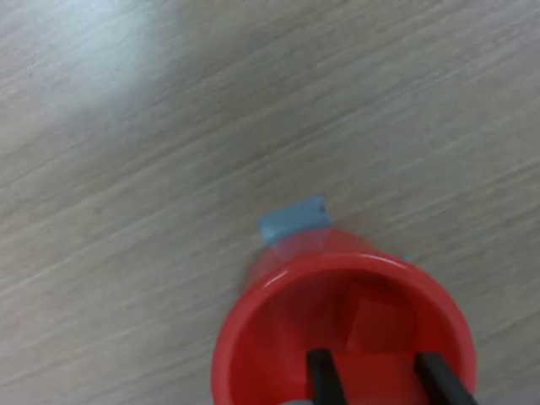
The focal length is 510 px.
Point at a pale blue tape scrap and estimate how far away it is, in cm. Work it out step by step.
Pixel: (293, 219)
Edges: (261, 231), (325, 209)
Apparent size = √((325 - 261)² + (231 - 209)²) = 68 px
Real size ≈ 3.3 cm
Distance from the camera = focal length · real size / apparent size = 510 · 3.3 / 68 = 24.8 cm
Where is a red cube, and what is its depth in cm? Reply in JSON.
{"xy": [381, 325], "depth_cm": 22.5}
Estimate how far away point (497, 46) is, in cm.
24.0
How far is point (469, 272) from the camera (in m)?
0.259
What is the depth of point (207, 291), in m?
0.257
